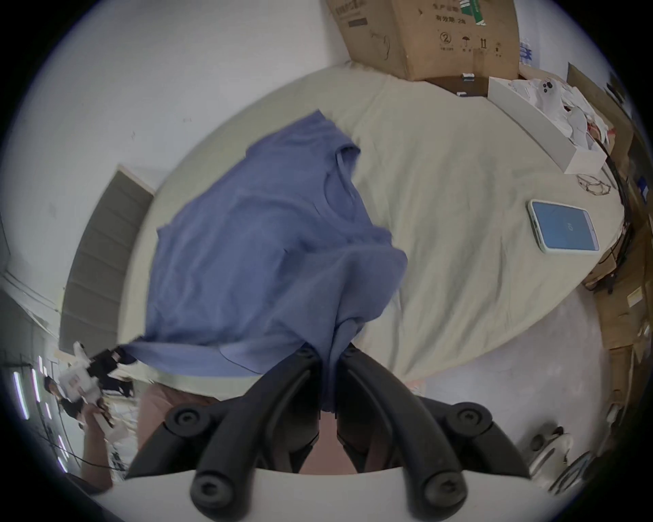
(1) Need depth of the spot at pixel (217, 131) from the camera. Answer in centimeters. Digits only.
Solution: 75.6
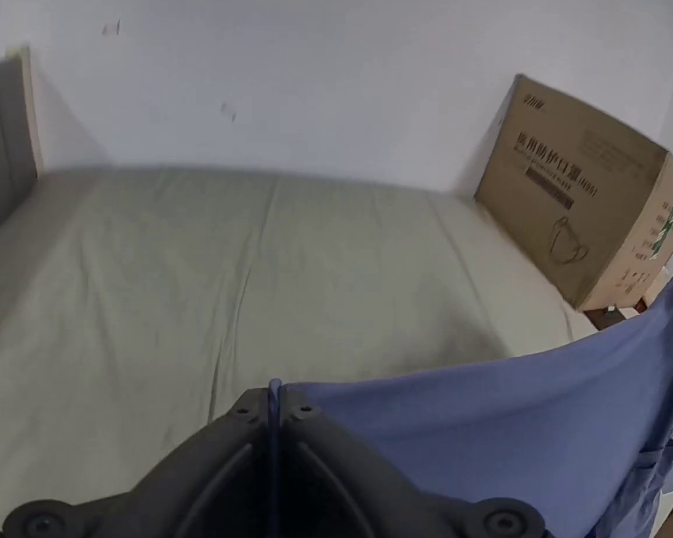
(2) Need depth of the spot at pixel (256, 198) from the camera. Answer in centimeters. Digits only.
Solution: 79.3
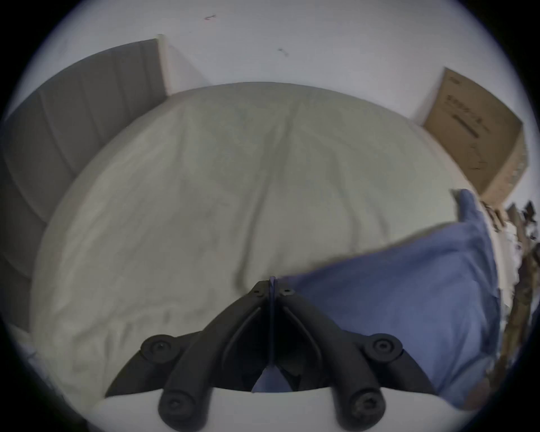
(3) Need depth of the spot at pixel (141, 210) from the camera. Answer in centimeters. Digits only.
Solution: 15.2
